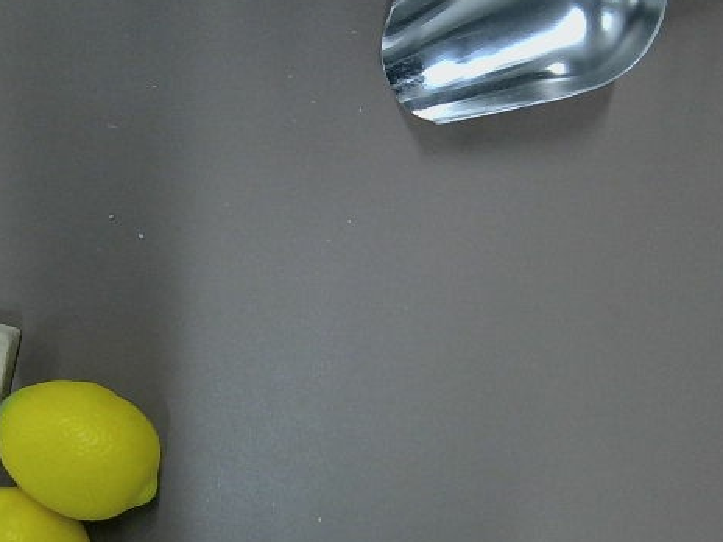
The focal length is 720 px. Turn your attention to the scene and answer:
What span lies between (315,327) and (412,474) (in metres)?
0.11

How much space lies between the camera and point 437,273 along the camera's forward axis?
1.399ft

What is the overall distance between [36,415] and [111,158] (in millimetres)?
144

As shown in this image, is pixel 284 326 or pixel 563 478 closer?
pixel 284 326

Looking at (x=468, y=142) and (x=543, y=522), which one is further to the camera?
(x=543, y=522)

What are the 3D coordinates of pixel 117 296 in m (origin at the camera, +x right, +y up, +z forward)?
(-0.139, -0.015, 0.409)

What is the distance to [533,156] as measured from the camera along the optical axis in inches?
16.72

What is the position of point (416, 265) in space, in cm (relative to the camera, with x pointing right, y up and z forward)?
(3.2, 0.3, 42.5)

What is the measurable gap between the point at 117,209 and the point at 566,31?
0.27 m

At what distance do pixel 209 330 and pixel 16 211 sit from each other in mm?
126

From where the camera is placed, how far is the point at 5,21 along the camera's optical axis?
387 mm

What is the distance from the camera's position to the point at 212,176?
407 mm

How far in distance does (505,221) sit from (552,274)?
0.04 meters

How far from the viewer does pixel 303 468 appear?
0.43 metres

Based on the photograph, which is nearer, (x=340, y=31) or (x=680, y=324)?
(x=340, y=31)

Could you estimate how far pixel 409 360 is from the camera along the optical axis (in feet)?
1.41

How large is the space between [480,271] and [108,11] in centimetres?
25.6

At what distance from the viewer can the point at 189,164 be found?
1.329ft

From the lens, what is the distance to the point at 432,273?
1.398 ft

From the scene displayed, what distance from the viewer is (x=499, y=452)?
0.44 meters

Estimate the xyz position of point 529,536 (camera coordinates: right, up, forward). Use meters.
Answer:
(0.104, -0.166, 0.450)
